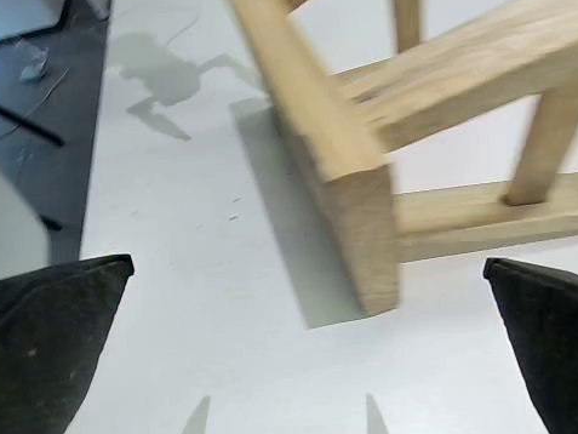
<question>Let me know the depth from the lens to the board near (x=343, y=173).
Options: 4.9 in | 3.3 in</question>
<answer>4.9 in</answer>
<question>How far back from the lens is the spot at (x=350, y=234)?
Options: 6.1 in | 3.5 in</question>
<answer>6.1 in</answer>
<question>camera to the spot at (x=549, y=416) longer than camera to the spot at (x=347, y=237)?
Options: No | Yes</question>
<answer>No</answer>
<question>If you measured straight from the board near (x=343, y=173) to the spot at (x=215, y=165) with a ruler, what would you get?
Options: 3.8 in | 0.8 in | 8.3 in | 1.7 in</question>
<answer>8.3 in</answer>
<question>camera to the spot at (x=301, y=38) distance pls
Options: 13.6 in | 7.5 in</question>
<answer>7.5 in</answer>
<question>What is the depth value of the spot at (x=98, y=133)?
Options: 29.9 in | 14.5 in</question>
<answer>14.5 in</answer>
